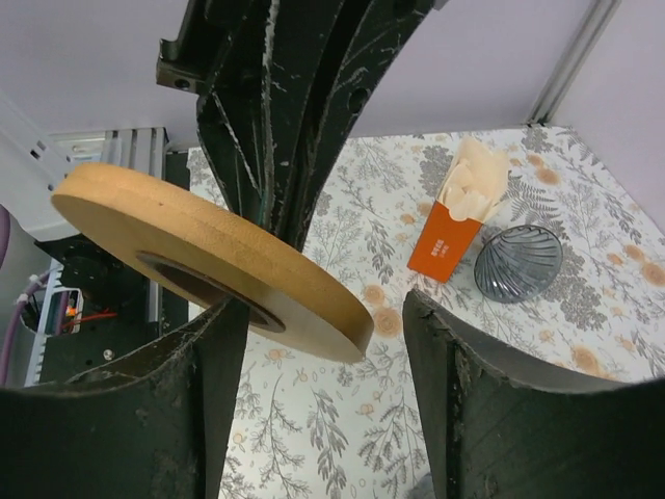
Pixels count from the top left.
**I want to know how far the orange packet seen at x=441, y=241 is from the camera. [metres]**
0.48m

**What's the distance to point x=350, y=215 from the camera position in metres?**
0.59m

**Which is more close to camera, point x=90, y=205 or the dripper seen at x=517, y=262?**
point x=90, y=205

**0.09m: is point x=546, y=467 farther than that from the camera?**
no

**Please tell me the depth of point x=57, y=20 as seen from the camera. [metres]**
0.52m

